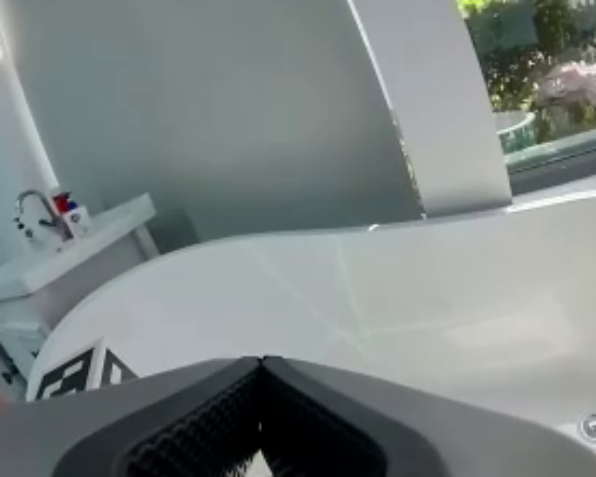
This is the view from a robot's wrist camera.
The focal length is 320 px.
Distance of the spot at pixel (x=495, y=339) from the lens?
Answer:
0.741 meters
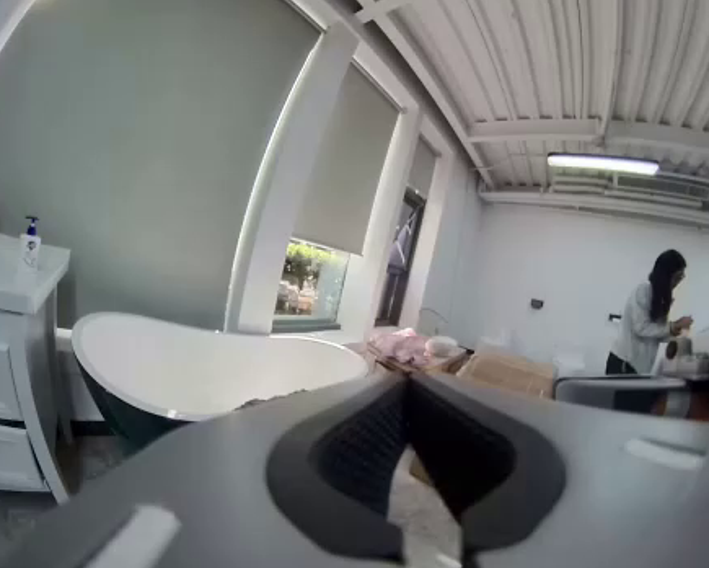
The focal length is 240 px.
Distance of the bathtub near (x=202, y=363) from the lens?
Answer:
1.118 meters
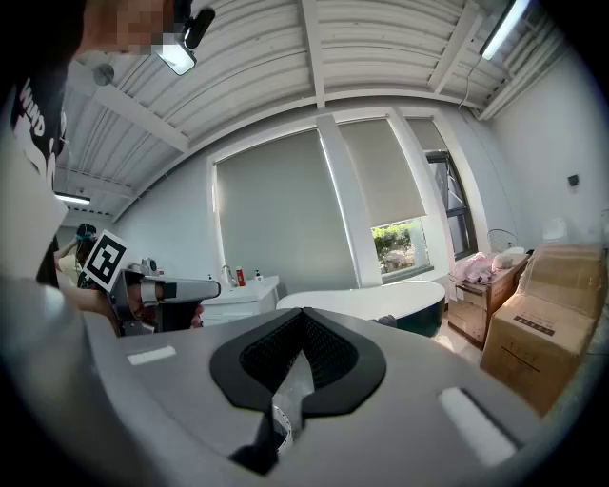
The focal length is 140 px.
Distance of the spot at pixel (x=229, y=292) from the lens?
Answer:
1.180 meters
